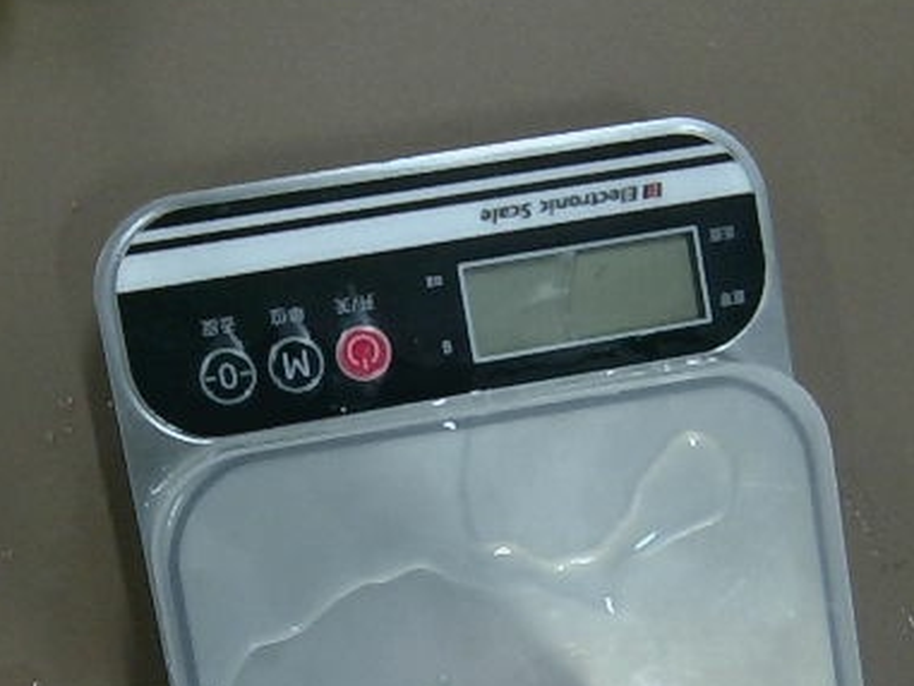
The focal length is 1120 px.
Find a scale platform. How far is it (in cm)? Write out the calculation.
Location: (480, 468)
Edges: (164, 644), (838, 513)
Size in the image = √((838 - 164)² + (644 - 513)²) = 687 px
True size ≈ 14.3 cm
Distance from the camera = focal length · true size / size in the image = 1120 · 14.3 / 687 = 23.3 cm
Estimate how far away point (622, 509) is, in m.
0.231
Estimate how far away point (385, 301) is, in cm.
23.7
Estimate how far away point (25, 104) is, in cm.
24.5
